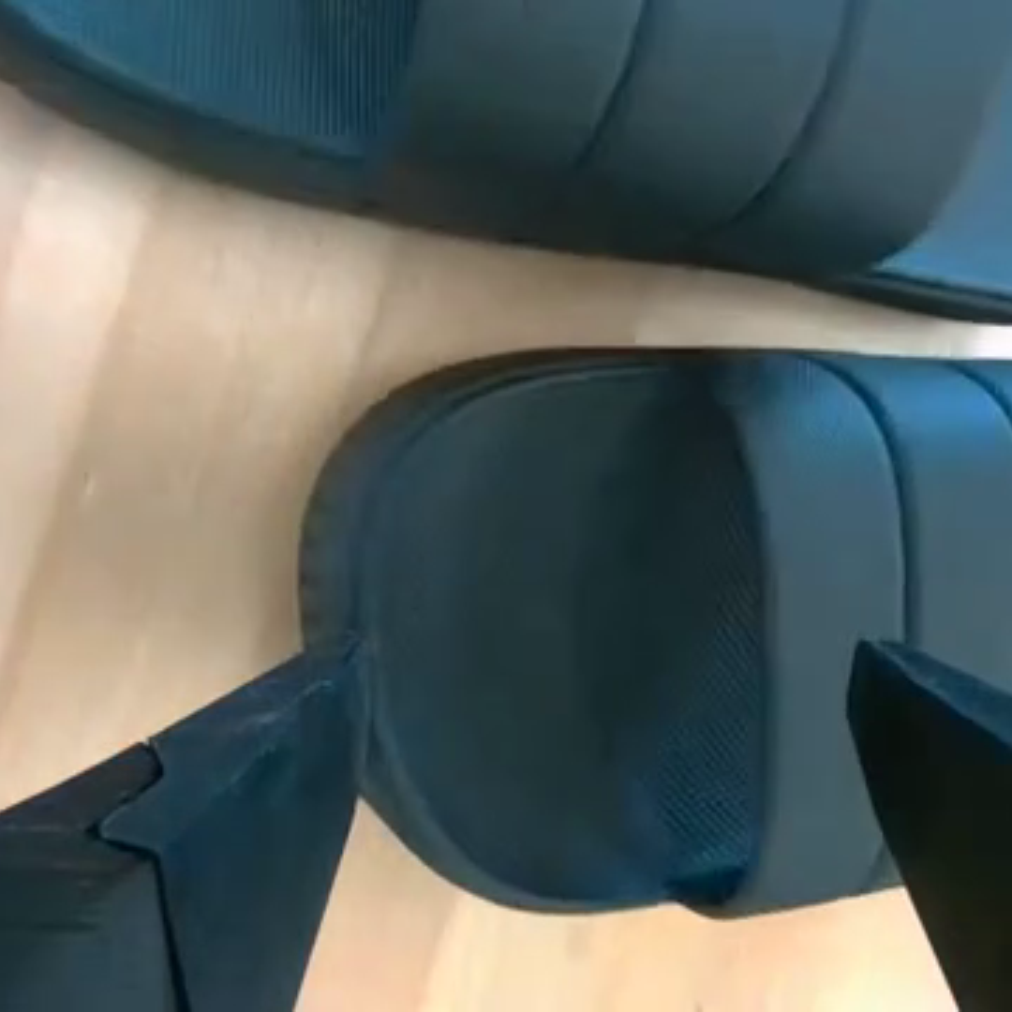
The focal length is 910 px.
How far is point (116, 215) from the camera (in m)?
0.117
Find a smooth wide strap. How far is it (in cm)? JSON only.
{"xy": [518, 60], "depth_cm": 9.3}
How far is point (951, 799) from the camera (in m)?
0.084
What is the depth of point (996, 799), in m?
0.077
